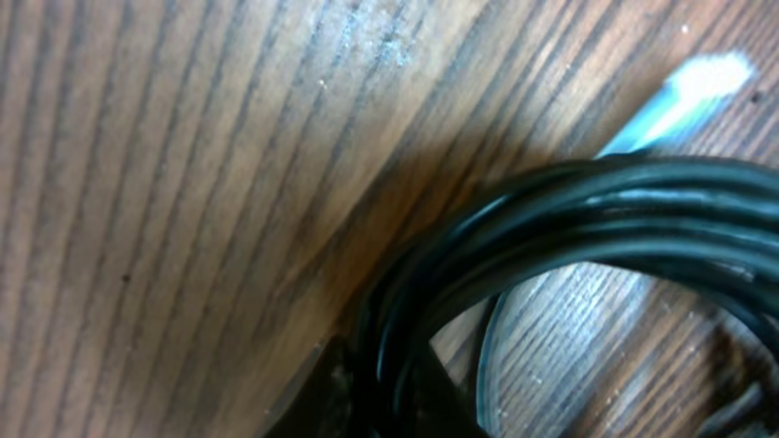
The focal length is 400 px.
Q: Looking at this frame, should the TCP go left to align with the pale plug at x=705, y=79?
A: no
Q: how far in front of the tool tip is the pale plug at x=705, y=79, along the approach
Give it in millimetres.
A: 17
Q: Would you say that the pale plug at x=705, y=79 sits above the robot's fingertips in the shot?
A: yes
